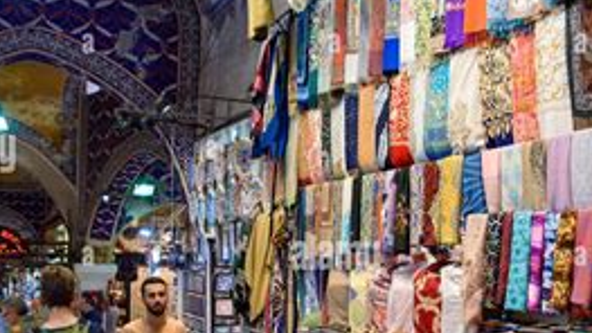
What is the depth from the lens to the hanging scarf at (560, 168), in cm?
361.9
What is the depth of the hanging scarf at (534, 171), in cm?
379.5
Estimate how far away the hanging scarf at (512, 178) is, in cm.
393.4
